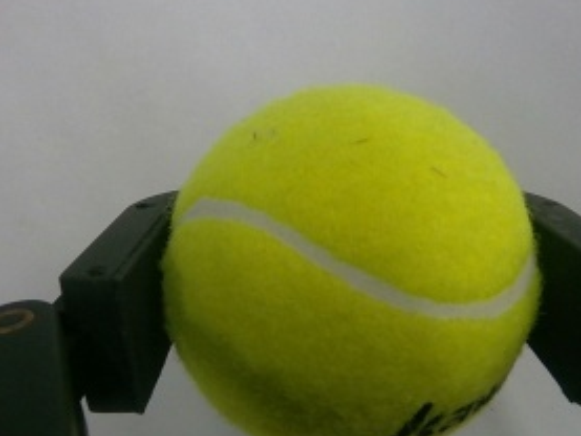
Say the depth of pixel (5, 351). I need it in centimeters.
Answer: 6.4 cm
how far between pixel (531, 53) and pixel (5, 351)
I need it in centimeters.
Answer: 16.7 cm
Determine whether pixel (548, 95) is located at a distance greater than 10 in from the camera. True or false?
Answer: false
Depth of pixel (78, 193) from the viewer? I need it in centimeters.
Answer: 16.8 cm
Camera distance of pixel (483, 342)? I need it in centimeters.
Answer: 6.8 cm
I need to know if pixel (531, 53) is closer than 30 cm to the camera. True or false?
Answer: true
